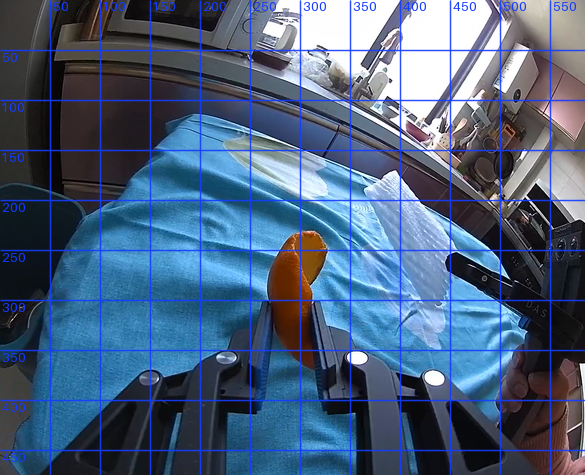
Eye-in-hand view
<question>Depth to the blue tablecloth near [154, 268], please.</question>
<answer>15.1 cm.</answer>
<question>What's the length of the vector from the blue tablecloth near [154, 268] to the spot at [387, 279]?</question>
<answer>23.3 cm.</answer>
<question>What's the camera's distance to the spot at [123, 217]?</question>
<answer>16.3 cm.</answer>
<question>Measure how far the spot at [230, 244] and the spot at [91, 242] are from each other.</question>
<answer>11.0 cm.</answer>
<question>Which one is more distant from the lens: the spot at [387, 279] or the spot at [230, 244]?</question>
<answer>The spot at [387, 279].</answer>
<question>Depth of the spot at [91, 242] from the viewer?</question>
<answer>14.0 cm.</answer>
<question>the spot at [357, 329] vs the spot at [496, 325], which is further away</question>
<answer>The spot at [496, 325].</answer>
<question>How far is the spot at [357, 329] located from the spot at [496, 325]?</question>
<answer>35.7 cm.</answer>
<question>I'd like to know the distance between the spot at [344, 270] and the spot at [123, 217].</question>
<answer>20.4 cm.</answer>
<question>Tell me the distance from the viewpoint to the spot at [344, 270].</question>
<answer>24.8 cm.</answer>
